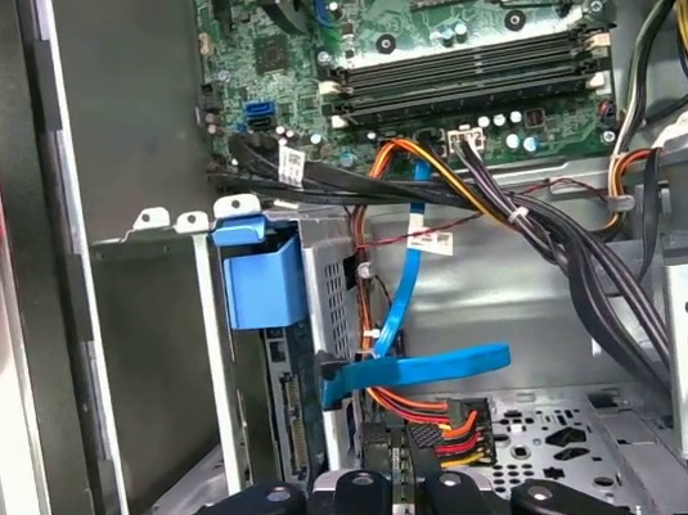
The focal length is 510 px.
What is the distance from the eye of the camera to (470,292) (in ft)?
1.051

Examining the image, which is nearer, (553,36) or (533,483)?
(533,483)

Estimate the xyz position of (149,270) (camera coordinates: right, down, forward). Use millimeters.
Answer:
(-96, 6, 257)

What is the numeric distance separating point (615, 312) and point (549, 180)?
0.115 meters

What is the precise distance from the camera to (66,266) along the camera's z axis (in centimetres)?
18.5

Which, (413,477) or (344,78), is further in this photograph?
(344,78)

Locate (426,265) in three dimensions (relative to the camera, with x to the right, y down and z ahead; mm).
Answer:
(53, 5, 325)

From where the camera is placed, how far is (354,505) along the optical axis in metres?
0.103

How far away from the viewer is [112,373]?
0.712 feet

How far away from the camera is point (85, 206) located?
18.9 cm

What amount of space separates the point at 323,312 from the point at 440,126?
151mm

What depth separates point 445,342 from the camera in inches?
12.85

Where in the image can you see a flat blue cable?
(404, 287)

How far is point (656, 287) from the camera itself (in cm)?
22.1

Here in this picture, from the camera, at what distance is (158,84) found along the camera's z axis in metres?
0.274

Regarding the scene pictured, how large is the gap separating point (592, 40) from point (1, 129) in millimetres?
272

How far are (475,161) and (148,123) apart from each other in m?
0.164
